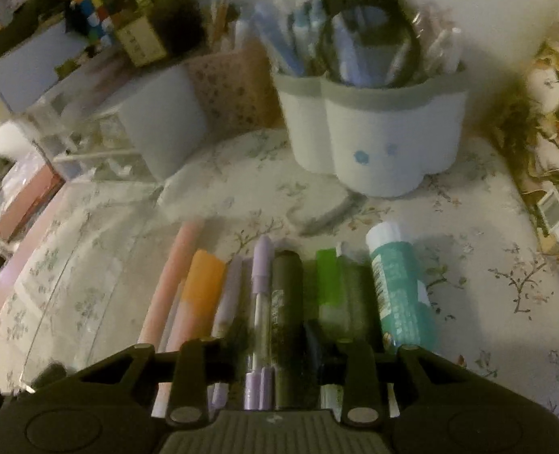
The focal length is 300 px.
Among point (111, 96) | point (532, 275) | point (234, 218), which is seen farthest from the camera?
point (111, 96)

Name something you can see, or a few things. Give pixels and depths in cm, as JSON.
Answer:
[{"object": "dark marker", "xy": [288, 291], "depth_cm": 15.4}, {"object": "lilac pen", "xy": [261, 283], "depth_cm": 17.2}, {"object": "green highlighter", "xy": [328, 283], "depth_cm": 16.9}, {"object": "teal glue stick", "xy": [397, 283], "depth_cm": 14.6}]

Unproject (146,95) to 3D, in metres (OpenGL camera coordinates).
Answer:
(-0.124, 0.128, -0.246)

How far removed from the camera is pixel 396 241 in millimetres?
162

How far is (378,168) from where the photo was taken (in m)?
0.194

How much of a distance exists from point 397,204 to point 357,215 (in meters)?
0.032

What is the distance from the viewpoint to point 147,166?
27.1 centimetres

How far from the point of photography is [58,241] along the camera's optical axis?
0.280 m

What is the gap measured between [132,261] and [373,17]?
25.5cm

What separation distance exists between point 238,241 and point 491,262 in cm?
18.2

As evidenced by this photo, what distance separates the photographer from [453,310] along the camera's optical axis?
15.1 centimetres

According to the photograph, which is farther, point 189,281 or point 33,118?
point 33,118

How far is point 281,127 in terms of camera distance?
289mm

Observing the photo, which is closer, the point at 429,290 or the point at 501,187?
the point at 429,290

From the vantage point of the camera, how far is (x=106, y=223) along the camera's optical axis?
273 millimetres

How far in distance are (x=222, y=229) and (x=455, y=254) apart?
172 millimetres

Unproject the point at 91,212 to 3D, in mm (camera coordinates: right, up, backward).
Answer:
(-214, 22, -295)

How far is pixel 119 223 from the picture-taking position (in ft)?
0.875
